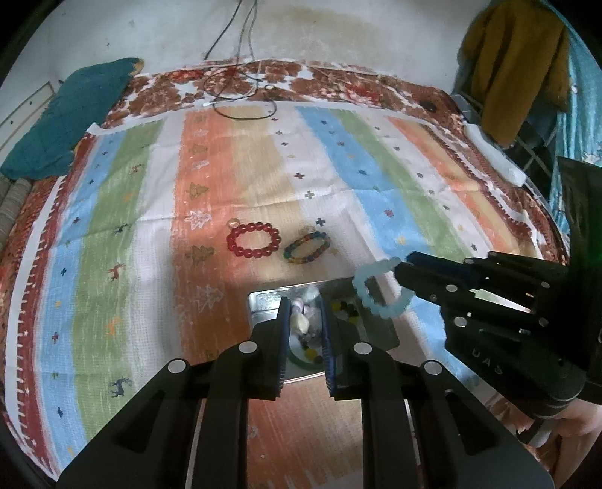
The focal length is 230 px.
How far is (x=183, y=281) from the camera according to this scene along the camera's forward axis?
0.263 meters

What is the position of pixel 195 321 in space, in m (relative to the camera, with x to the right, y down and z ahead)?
(-0.126, 0.084, 0.236)

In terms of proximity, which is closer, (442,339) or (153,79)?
(442,339)

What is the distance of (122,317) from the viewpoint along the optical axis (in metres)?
0.217

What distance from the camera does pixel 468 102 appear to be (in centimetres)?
86.3

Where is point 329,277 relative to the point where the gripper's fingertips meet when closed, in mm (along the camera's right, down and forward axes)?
(34, 5, 183)

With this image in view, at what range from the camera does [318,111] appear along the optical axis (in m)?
0.612

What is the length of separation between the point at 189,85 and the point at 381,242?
2.564ft

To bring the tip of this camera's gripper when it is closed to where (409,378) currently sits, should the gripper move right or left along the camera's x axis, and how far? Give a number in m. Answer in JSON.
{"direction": "right", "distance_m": 0.036}

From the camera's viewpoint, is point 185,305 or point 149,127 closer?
point 185,305

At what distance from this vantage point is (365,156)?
0.503m

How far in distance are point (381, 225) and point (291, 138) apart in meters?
0.287

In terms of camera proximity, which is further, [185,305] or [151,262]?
[151,262]

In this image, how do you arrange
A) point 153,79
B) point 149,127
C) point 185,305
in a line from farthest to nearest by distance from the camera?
point 153,79 → point 149,127 → point 185,305

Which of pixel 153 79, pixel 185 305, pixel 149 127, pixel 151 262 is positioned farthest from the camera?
pixel 153 79

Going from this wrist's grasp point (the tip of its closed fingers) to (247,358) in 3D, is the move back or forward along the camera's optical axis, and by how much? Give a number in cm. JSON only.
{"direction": "back", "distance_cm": 6.2}

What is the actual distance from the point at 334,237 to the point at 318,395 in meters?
0.225

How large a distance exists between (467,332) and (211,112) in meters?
0.672

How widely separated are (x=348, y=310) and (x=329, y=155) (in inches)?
13.48

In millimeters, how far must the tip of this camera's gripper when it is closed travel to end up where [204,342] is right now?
161

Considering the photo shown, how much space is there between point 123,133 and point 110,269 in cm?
44.0

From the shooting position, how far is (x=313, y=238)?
0.345 m

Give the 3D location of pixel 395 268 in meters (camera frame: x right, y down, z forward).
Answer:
(0.063, 0.014, 0.152)

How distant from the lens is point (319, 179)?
421 millimetres

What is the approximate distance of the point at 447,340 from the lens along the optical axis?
0.287ft

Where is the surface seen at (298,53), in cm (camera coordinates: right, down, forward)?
(-2.8, -81.9, 72.1)

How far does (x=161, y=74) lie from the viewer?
579 millimetres
